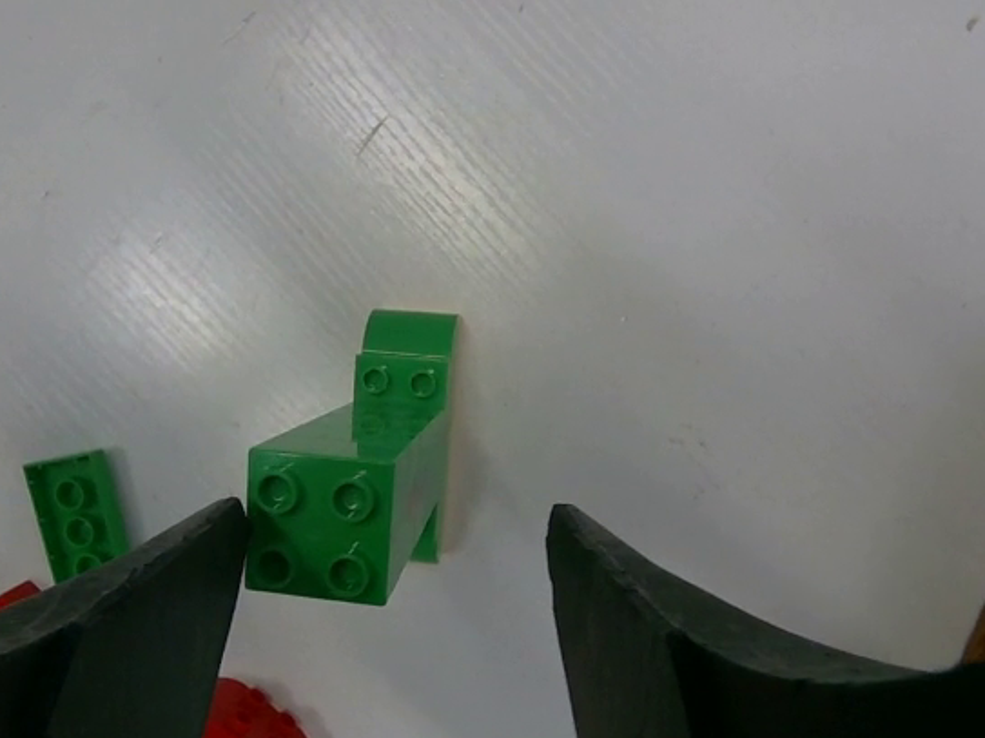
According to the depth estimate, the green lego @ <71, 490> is 29.2cm from the camera.
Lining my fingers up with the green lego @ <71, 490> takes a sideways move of 13.9cm to the left.
